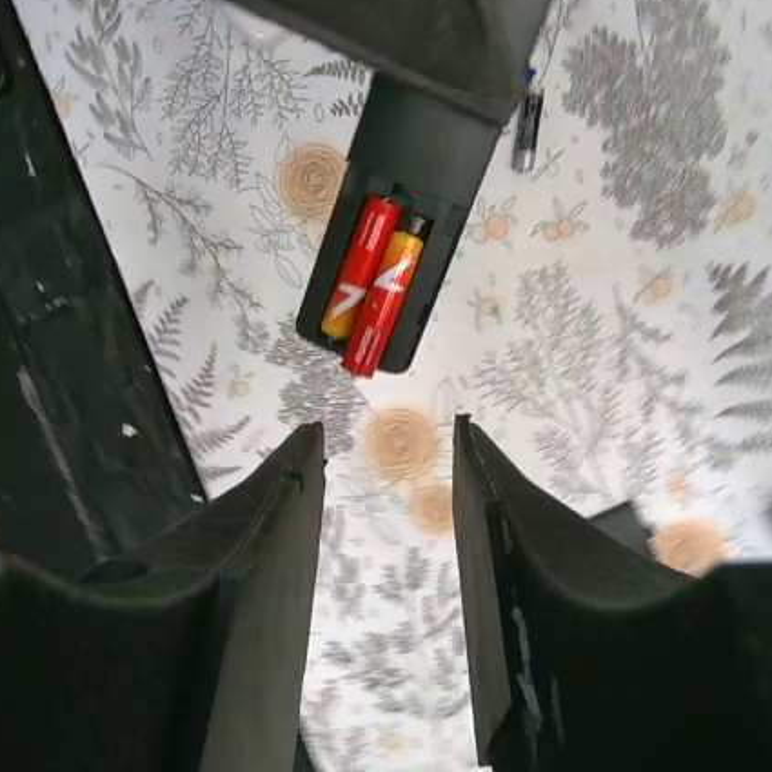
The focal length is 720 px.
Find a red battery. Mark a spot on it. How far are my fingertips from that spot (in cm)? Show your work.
Where the fingertips would meet: pixel (388, 436), depth: about 14.9 cm
Red battery: pixel (380, 213), depth: about 20.0 cm
Forward = object depth - fingertip depth = 20.0 - 14.9 = 5.1 cm
Right of the fingertips: about -0.3 cm
Down from the fingertips: about -5.6 cm
Straight-line distance = sqrt(forward^2 + right^2 + down^2) = sqrt(5.1^2 + (-0.3)^2 + (-5.6)^2) = 7.6 cm
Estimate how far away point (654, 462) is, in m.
0.39
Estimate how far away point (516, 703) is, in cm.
7.2
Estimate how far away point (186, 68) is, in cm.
36.8
